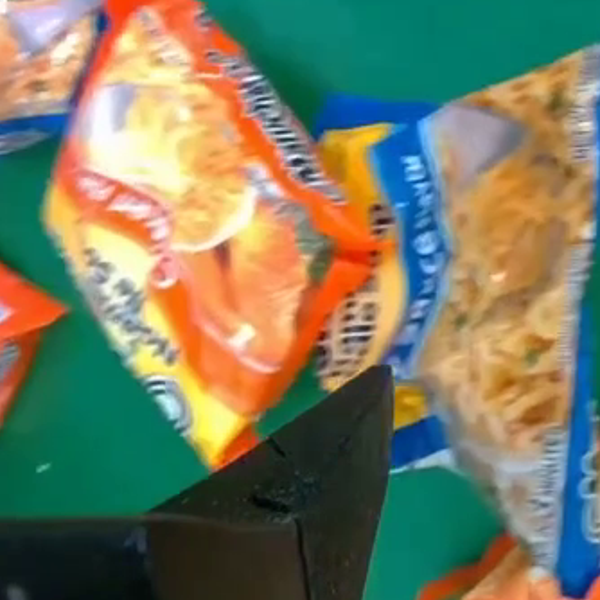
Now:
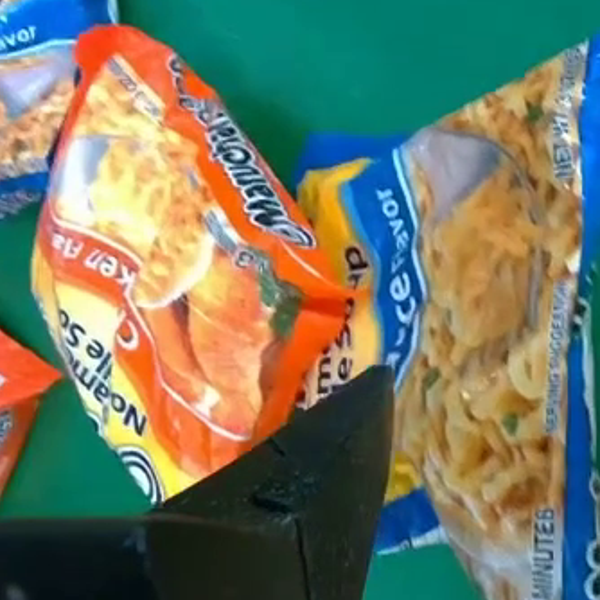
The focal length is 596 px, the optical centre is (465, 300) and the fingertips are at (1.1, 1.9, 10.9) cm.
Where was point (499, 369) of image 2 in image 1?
[521, 315]
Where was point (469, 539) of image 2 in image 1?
[488, 450]
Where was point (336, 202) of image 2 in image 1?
[363, 162]
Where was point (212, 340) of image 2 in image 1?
[250, 282]
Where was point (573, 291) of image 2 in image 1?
[587, 255]
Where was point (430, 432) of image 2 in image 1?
[462, 363]
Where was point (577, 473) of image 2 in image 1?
[582, 399]
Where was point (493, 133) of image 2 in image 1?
[516, 115]
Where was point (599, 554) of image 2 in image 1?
[594, 462]
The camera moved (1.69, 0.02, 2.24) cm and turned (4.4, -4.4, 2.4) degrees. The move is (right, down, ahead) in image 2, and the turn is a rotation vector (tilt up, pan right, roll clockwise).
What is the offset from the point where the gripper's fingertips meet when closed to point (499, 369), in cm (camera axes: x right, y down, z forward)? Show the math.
Match in image 1: (521, 315)
Lens distortion: small
With the camera's turn undone = (521, 315) rotated by (-4.4, 4.4, -2.4) degrees = (570, 358)
Disparity in x = 570 - 499 = 71 px
Pixels from centre = 570 - 465 = 105 px
Depth = (focal length * move right - pixels from centre * move ahead) / disparity = (596 * 1.69 - 105 * 2.24) / 71 = (1007.24 - 235.2) / 71 = 772.04 / 71 = 10.9 cm
Right of the camera = (x - centre x) * depth / focal length = (499 - 465) * 10.9 / 596 = 0.6 cm
Down from the camera = (y - centre y) * depth / focal length = (369 - 300) * 10.9 / 596 = 1.3 cm
Offset = (right, down, depth) - fingertips = (0.6, 1.3, 10.9) - (1.1, 1.9, 10.9) = (-0.5, -0.6, 0.0) cm
Between the fingers? yes
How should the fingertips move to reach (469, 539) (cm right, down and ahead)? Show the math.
Match in image 1: (488, 450)
Lens distortion: small
With the camera's turn undone = (488, 450) rotated by (-4.4, 4.4, -2.4) degrees = (543, 499)
Disparity in x = 543 - 469 = 74 px
Pixels from centre = 543 - 465 = 78 px
Depth = (focal length * move right - pixels from centre * move ahead) / disparity = (596 * 1.69 - 78 * 2.24) / 74 = (1007.24 - 174.72) / 74 = 832.52 / 74 = 11.3 cm
Right of the camera = (x - centre x) * depth / focal length = (469 - 465) * 11.3 / 596 = 0.1 cm
Down from the camera = (y - centre y) * depth / focal length = (539 - 300) * 11.3 / 596 = 4.5 cm
Offset = (right, down, depth) - fingertips = (0.1, 4.5, 11.3) - (1.1, 1.9, 10.9) = (-1.0, 2.6, 0.4) cm
Between the fingers? no
